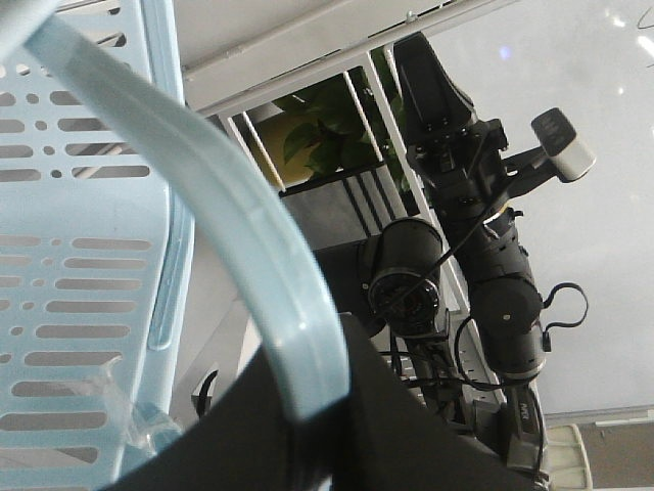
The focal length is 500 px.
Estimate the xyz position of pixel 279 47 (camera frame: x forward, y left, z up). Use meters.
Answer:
(1.301, 0.089, 0.456)

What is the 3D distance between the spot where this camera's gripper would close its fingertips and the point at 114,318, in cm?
18.9

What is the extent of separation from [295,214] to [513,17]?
24.49 inches

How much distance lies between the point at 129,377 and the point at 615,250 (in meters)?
1.08

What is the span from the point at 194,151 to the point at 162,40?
0.20 m

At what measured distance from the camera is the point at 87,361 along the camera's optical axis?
257 mm

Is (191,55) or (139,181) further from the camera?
(191,55)

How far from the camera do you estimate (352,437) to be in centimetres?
7.2

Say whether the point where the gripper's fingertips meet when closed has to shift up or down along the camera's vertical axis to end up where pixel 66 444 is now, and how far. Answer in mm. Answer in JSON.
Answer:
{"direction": "down", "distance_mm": 63}

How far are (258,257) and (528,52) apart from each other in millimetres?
992

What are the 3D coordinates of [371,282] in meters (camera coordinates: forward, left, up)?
(0.450, -0.051, -0.052)

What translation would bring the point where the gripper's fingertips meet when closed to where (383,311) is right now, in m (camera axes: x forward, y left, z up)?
(0.347, -0.065, -0.051)

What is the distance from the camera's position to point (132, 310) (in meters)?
0.27

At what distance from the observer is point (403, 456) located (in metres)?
0.07

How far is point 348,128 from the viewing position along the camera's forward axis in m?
1.65

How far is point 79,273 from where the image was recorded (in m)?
0.29

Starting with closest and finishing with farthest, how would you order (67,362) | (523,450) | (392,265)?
(67,362)
(392,265)
(523,450)

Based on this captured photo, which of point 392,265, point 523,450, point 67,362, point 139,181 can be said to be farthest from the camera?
point 523,450

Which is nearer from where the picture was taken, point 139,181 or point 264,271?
point 264,271

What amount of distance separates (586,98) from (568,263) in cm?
36.0

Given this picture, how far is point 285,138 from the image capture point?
1.81 m

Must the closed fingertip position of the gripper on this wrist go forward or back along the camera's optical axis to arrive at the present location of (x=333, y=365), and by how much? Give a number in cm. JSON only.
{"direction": "back", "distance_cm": 4.3}

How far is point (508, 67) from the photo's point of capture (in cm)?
94.7

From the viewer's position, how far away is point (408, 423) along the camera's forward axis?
0.07 m

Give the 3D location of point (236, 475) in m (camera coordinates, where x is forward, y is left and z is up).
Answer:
(0.072, 0.011, -0.036)

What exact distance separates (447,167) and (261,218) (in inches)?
12.76

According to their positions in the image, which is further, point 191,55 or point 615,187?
point 191,55
